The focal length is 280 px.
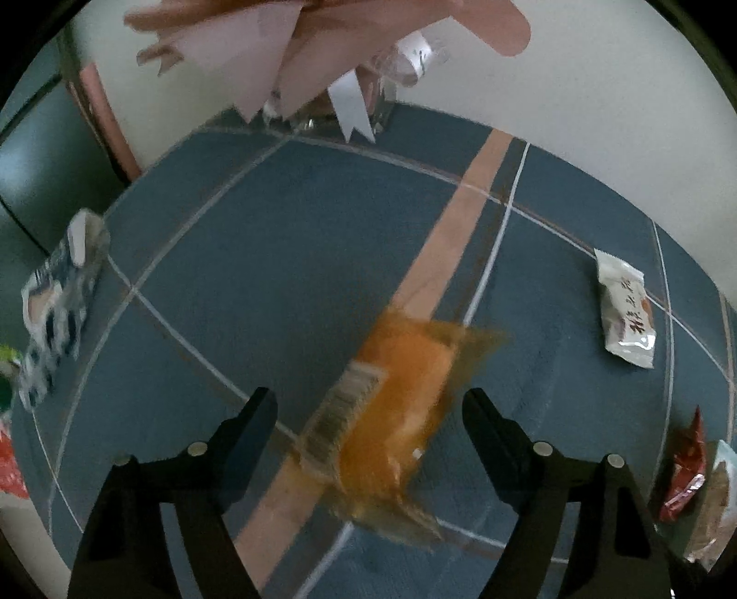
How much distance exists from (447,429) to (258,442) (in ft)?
0.301

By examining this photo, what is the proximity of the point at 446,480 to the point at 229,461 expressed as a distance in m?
0.104

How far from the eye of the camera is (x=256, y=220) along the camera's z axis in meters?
0.199

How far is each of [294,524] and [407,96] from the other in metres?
0.434

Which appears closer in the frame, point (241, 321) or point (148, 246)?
point (241, 321)

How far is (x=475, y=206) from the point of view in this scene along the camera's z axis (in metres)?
0.197

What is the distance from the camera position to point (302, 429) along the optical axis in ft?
0.435

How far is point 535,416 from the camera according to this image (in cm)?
13.0

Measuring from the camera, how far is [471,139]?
0.246 meters

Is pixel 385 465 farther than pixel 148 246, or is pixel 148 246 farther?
pixel 148 246

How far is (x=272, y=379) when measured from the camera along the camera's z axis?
0.145 metres

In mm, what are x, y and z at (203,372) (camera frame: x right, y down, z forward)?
(-98, 33, 147)

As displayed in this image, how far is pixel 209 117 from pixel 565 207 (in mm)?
503

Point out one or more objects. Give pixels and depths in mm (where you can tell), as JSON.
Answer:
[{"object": "blue-white packet", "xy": [55, 314]}, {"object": "orange snack packet", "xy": [396, 415], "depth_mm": 94}, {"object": "blue checked tablecloth", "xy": [286, 258], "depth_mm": 180}]

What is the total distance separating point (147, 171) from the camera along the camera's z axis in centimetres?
26.9

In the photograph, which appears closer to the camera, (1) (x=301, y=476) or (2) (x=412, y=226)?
(1) (x=301, y=476)

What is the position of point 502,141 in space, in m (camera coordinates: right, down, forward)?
(0.154, -0.199, 0.248)

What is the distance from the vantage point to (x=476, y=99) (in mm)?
244
